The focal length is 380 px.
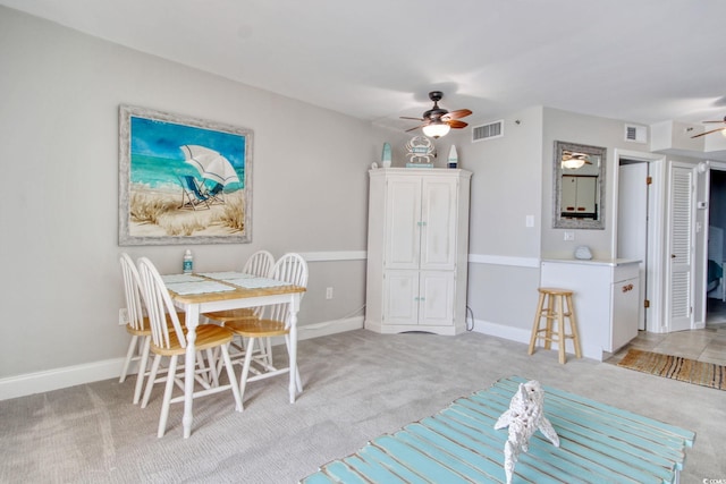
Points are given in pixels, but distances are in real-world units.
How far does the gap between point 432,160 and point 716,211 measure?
5626mm

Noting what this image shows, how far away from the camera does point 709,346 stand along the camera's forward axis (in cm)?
391

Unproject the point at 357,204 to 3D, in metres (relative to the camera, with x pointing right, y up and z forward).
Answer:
(-0.06, 0.43, 4.30)

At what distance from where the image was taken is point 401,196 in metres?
4.11

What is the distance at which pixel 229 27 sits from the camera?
2.44 m

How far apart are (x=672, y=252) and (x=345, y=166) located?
393 cm

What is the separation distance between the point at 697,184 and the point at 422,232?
354 cm

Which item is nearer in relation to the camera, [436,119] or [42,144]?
[42,144]

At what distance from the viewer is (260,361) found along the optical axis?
3016mm

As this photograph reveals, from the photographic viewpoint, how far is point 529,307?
3844mm

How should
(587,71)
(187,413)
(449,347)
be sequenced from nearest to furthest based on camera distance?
(187,413) < (587,71) < (449,347)

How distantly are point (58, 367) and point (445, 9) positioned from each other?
3346 mm

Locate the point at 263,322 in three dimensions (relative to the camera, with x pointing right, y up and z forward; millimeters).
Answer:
(-701, -568, 2666)

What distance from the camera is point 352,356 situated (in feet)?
10.9

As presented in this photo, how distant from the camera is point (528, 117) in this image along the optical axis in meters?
3.84

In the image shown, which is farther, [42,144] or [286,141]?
[286,141]

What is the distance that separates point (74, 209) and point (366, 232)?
271cm

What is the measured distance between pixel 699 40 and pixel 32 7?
4194mm

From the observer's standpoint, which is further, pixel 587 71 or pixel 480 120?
pixel 480 120

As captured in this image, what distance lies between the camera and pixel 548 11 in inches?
85.0

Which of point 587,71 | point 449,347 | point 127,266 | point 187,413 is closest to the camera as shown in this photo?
point 187,413

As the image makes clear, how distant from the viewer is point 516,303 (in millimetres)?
3947

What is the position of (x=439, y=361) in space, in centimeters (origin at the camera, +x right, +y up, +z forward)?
(66, -103, 325)
